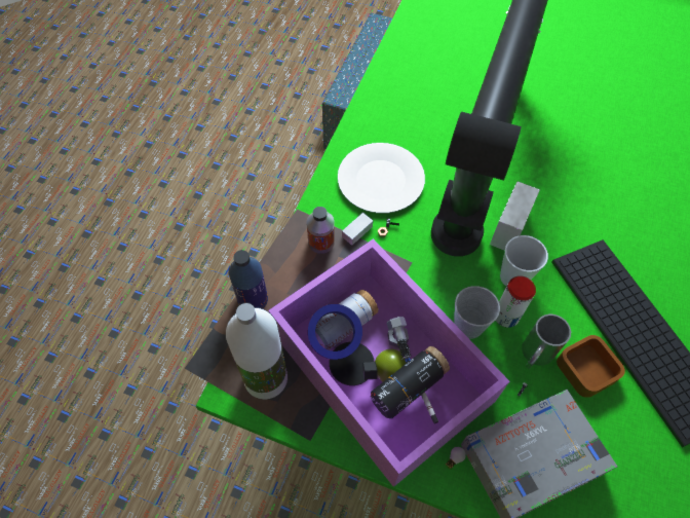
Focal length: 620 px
**farther from camera: the bottle at 257,350 or the cup at 523,258?**
The cup

**Would you say pixel 244,283 lies more than 70 centimeters from where the camera is?**
Yes

**Estimate how far from the lens the keyboard at 646,343 is. Measure in centimeters.**
128 centimeters

**Find the distance between pixel 141,135 and the camera. Measure in centimeters.**
273 centimeters

**From this vantage point, how far off is pixel 588,142? Measure in centimeters.**
156 centimeters

